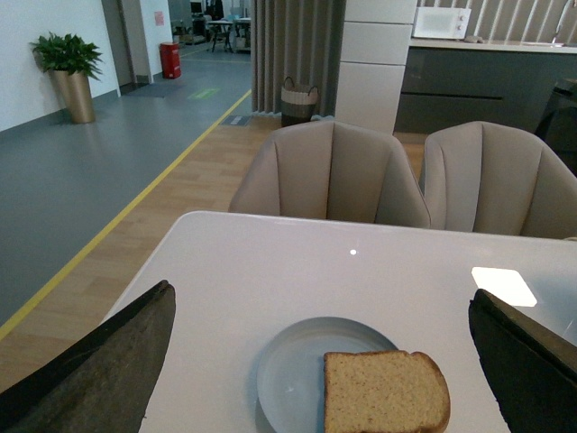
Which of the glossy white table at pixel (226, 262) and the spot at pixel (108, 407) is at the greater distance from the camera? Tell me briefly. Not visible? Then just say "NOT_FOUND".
The glossy white table at pixel (226, 262), by depth.
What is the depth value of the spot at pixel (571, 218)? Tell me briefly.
About 35.0 inches from the camera.
